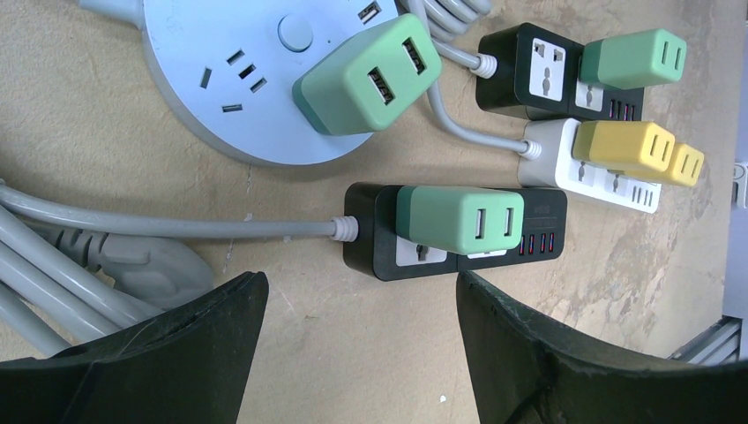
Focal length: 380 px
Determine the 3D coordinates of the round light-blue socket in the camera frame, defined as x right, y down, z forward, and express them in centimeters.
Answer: (-6.6, -3.7, 14.1)
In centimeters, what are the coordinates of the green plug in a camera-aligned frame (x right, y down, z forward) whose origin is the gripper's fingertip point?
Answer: (15.9, -11.9, 7.5)
